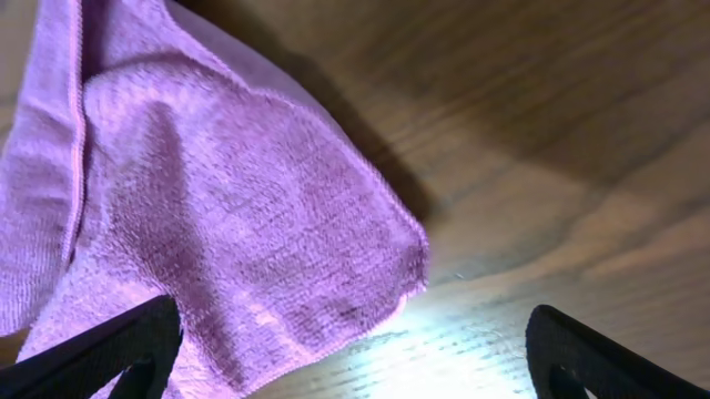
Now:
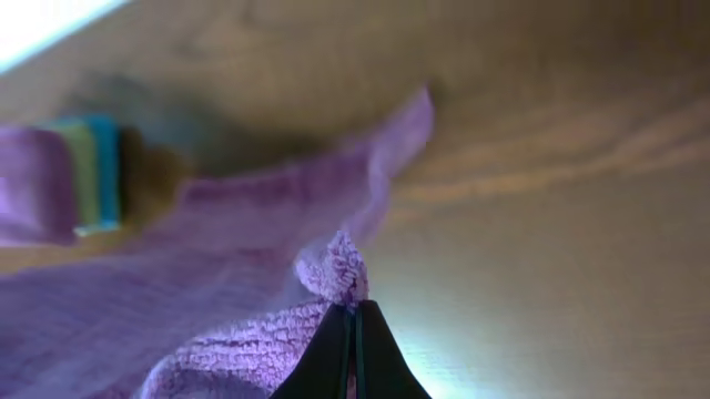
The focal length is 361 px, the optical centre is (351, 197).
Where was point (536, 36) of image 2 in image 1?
[392, 55]
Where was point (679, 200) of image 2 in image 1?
[684, 318]
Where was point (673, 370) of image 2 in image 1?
out of view
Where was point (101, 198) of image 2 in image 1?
out of view
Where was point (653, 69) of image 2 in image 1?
[600, 88]
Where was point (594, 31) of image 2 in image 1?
[485, 32]
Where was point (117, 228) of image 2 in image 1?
out of view
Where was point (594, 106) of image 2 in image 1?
[512, 169]
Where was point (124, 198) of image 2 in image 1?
out of view
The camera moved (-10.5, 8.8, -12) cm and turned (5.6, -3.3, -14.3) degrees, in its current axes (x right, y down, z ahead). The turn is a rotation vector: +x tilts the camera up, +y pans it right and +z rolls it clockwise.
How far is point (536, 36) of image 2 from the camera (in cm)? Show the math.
Match in image 1: (392, 55)
Lens distortion: small
Without the rotation = (392, 55) rotated by (-5.6, 3.3, 14.3) degrees = (440, 109)
Disparity in x = 440 - 536 = -96 px
Pixels from centre = 440 - 351 = 89 px
Depth = (focal length * move right - pixels from centre * move ahead) / disparity = (361 * (-10.5) - 89 * (-12)) / (-96) = (-3790.5 - (-1068)) / (-96) = -2722.5 / (-96) = 28.4 cm
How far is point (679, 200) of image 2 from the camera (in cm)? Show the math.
Match in image 1: (684, 318)
Lens distortion: small
Without the rotation = (684, 318) rotated by (-5.6, 3.3, 14.3) degrees = (693, 458)
Disparity in y = 458 - 200 = 258 px
Pixels from centre = 458 - 197 = 261 px
Depth = (focal length * move down - pixels from centre * move ahead) / disparity = (361 * 8.8 - 261 * (-12)) / 258 = (3176.8 - (-3132)) / 258 = 6308.8 / 258 = 24.5 cm
